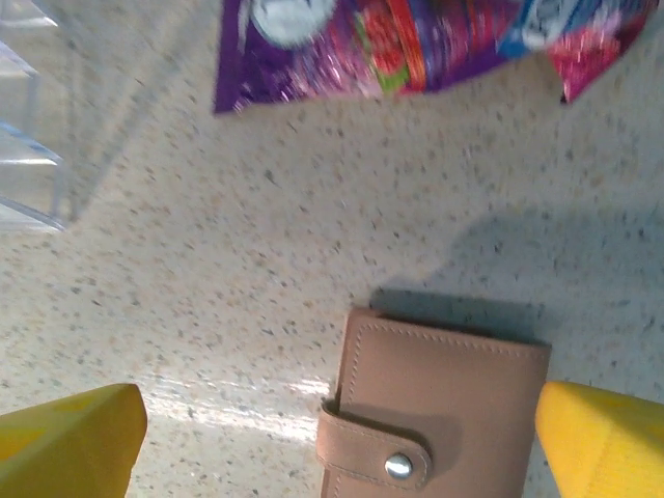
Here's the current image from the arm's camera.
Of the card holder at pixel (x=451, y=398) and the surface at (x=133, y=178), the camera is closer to the card holder at pixel (x=451, y=398).
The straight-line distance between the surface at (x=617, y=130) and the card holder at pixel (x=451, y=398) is 11.9 centimetres.
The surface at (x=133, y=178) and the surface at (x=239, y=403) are 11.3 centimetres apart.
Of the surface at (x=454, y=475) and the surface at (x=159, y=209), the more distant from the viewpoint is the surface at (x=159, y=209).
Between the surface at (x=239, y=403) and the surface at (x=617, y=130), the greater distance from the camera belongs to the surface at (x=239, y=403).
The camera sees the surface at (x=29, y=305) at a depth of 19.8 centimetres.
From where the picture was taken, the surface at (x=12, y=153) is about 19.3 centimetres away.
